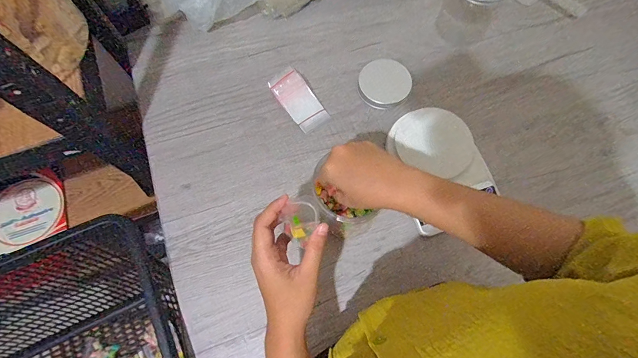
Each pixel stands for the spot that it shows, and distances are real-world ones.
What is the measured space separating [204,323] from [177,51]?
463 mm

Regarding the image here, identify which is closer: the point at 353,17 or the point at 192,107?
the point at 192,107

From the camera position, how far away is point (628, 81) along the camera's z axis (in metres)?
0.551

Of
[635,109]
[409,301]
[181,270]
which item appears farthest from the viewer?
[635,109]

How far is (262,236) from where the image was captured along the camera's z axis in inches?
12.25

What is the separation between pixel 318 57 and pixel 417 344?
0.494 metres

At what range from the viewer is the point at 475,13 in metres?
0.582

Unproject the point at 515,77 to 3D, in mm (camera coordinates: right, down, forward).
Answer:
(329, -171, 555)

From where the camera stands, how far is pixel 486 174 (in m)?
0.484

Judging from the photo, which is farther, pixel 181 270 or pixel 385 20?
pixel 385 20

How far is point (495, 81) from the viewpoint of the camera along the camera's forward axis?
1.825 feet

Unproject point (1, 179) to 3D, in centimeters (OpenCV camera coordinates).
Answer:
(-75.8, 0.2, 79.1)

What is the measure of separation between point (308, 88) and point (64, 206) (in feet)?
2.249

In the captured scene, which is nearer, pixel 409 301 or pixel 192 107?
pixel 409 301

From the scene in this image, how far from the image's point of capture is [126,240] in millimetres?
762

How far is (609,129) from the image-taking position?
531 mm

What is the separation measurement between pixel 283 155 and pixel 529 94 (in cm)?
41.6

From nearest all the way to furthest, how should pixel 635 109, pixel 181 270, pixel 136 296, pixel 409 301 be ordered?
pixel 409 301
pixel 181 270
pixel 635 109
pixel 136 296

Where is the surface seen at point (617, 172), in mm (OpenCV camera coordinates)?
(461, -10, 512)

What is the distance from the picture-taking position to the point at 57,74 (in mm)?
443

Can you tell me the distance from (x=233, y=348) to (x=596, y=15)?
817 mm

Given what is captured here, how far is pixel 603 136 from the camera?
52.9 cm

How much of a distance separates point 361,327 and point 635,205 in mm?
479
